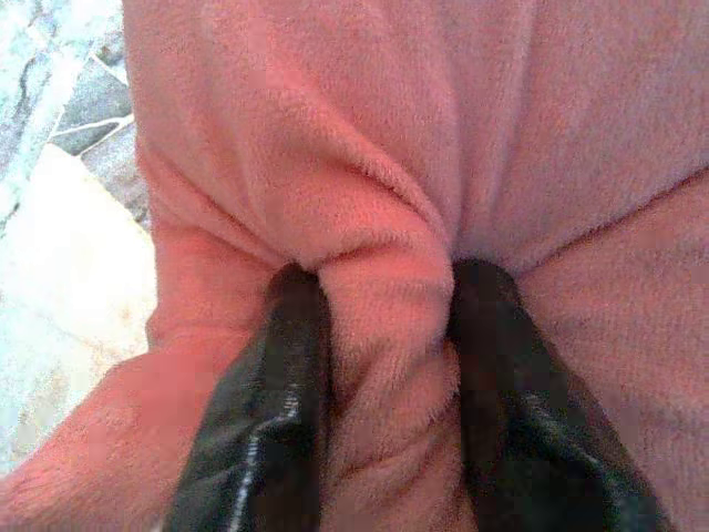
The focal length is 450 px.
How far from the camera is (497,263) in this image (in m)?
0.09

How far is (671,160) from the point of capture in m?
0.07

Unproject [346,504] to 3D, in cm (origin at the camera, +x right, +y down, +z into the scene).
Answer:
(-0.2, 3.8, 7.1)

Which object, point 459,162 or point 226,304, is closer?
point 459,162

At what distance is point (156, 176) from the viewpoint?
0.11 meters

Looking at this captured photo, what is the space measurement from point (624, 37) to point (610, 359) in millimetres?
51

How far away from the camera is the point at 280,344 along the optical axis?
0.215 ft

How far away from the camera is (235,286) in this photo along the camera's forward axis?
0.10 metres

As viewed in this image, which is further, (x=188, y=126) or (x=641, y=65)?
(x=188, y=126)

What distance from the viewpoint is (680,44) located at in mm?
64

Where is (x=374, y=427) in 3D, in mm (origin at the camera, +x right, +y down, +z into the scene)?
(3, 25, 70)

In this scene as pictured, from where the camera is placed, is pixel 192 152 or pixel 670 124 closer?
pixel 670 124

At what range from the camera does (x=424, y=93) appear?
0.07m

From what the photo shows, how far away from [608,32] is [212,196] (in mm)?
80

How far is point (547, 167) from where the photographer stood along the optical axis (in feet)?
0.25

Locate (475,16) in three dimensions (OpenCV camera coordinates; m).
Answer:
(0.018, -0.039, 0.070)

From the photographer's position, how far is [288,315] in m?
0.07

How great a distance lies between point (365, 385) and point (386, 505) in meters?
0.02

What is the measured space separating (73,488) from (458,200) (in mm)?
75

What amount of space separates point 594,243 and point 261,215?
62mm
